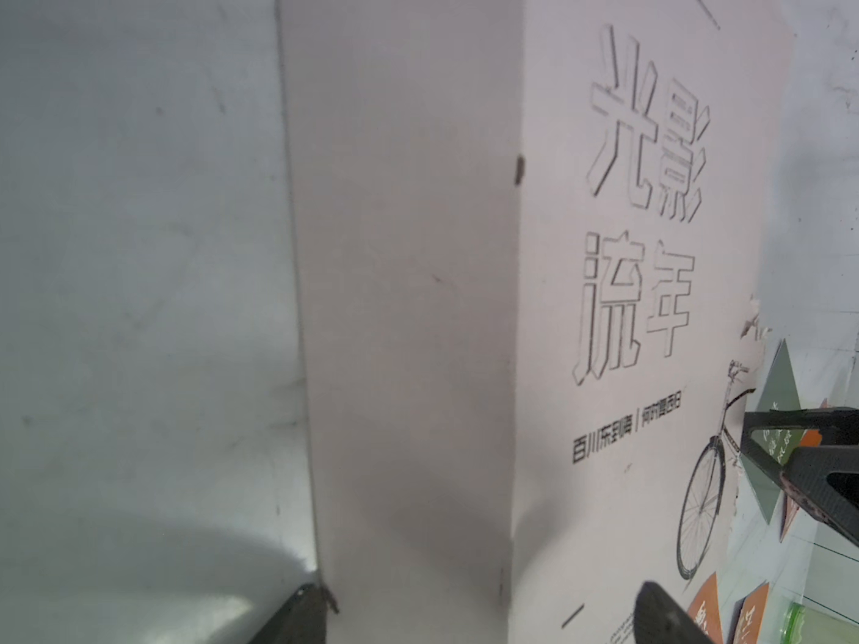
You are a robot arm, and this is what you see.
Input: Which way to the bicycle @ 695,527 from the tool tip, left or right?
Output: right
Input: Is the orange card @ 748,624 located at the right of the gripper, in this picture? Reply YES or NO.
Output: YES
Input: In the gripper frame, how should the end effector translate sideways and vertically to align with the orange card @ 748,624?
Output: 26.4 cm right and 29.0 cm down
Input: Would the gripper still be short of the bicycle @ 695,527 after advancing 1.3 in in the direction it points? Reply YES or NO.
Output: YES
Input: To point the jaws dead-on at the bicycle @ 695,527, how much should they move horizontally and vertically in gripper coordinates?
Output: 10.1 cm right and 5.6 cm down
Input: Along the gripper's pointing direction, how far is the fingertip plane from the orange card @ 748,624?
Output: ~18.2 cm
